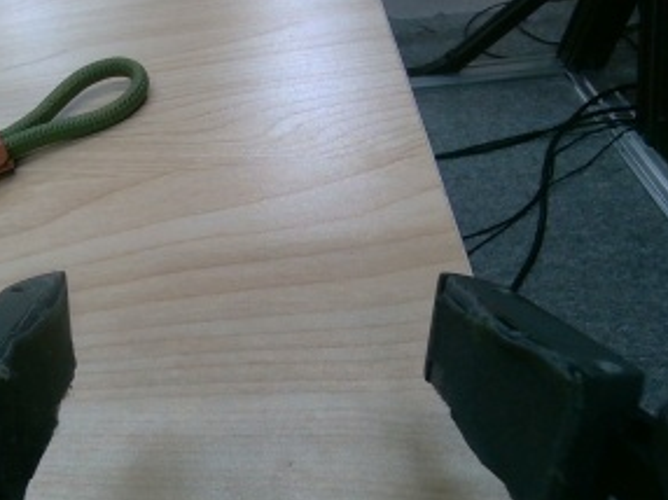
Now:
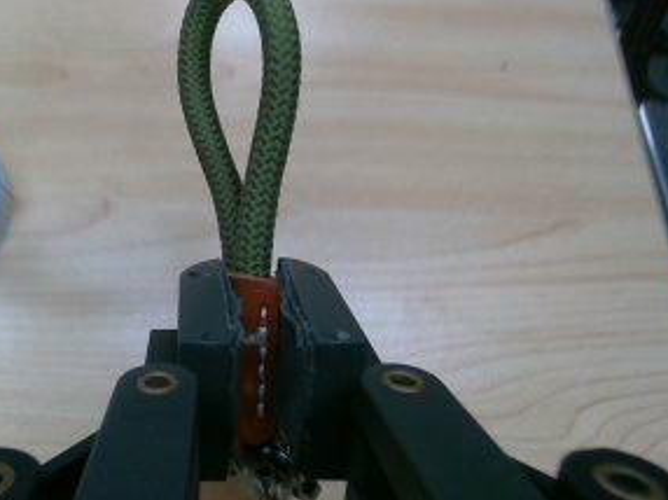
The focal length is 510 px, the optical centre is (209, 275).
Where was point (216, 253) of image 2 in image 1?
[6, 77]
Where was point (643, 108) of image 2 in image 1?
out of view
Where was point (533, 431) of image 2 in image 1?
[231, 135]
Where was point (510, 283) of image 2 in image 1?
[234, 60]
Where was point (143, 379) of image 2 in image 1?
on the gripper
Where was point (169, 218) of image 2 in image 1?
out of view
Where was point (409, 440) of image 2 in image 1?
on the gripper
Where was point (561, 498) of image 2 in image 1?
on the gripper
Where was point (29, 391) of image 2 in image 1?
out of view
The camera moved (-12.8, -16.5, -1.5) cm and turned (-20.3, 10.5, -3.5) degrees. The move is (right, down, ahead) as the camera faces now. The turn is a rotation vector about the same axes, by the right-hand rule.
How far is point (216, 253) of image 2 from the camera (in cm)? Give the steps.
In image 1: (6, 77)
Lens distortion: small
Without the rotation = (6, 77) rotated by (20.3, -10.5, 3.5) degrees = (-164, -242)
Parallax in y = -242 - 253 = -495 px
Pixels from centre = -242 - 275 = -517 px
Depth = (focal length × move down - pixels from centre × move ahead) / parallax = (510 × (-16.5) - (-517) × (-1.5)) / (-495) = (-8415 - 775.5) / (-495) = -9190.5 / (-495) = 18.6 cm
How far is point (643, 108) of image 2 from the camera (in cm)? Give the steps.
In image 1: out of view, so can't triangulate
Estimated depth ≈ 98.5 cm
